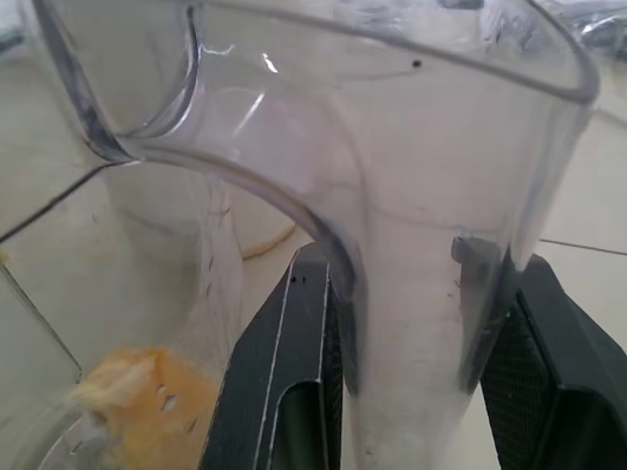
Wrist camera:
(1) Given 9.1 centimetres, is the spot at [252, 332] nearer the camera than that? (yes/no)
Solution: Yes
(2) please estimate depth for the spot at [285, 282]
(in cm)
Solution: 7.4 centimetres
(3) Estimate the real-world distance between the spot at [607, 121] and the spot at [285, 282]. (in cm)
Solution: 35.2 centimetres
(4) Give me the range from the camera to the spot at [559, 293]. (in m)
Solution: 0.071 metres
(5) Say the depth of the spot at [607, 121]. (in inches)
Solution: 13.0 inches
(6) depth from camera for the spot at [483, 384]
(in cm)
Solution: 7.7 centimetres
